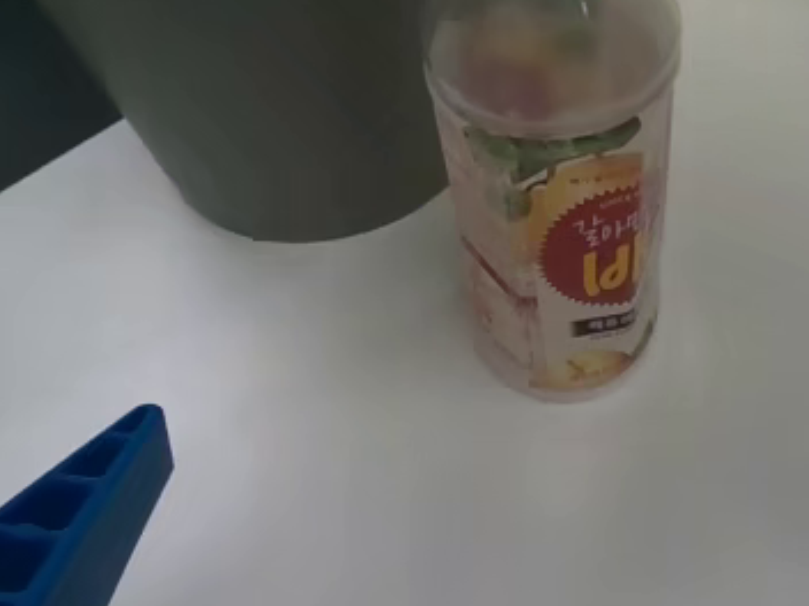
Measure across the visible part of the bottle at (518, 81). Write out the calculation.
True size ≈ 6.1 cm
Edge pixels: (428, 81), (672, 81)
Size in pixels = 672 - 428 = 244 px
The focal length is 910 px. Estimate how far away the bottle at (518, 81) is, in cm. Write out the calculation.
Depth = focal length · true size / size in pixels = 910 · 6.1 / 244 = 22.8 cm
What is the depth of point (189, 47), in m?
0.288
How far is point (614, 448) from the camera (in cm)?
31.0
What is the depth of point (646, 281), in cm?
28.8
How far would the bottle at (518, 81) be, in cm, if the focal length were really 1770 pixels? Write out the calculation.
Depth = focal length · true size / size in pixels = 1770 · 6.1 / 244 = 44.2 cm
